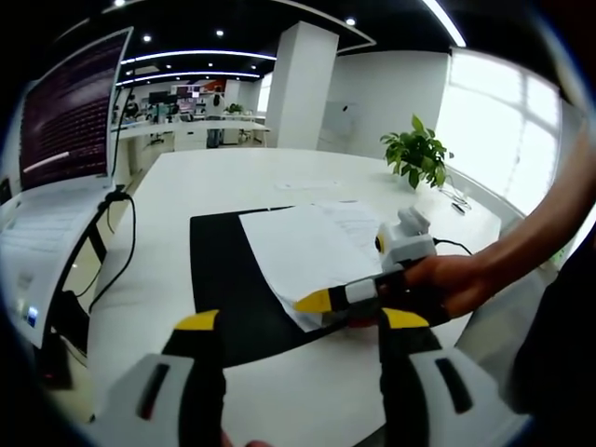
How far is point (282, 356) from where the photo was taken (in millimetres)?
187

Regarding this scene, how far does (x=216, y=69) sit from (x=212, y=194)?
7.128 metres

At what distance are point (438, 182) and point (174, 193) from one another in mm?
1179

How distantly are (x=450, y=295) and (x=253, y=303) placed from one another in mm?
244

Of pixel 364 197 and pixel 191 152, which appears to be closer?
pixel 364 197

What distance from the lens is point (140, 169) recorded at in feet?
8.208

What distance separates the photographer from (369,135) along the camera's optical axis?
110.01 inches

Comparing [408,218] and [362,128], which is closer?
[408,218]

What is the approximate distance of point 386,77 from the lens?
2.226 meters

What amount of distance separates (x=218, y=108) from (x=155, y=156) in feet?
5.754

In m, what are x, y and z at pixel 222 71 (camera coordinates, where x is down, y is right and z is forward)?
(-5.306, -2.726, 4.897)

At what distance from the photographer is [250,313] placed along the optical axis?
230 mm

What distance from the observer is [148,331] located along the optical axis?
163 mm

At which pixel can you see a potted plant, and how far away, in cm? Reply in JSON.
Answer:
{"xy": [418, 154], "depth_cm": 80.3}

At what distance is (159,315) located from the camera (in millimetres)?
187

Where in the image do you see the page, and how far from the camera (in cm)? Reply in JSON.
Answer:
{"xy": [303, 246], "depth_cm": 36.1}

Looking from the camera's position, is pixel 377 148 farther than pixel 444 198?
Yes

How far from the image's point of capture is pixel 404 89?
6.763 ft

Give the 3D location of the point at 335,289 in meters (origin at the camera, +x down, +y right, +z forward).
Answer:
(0.074, 0.040, 0.211)
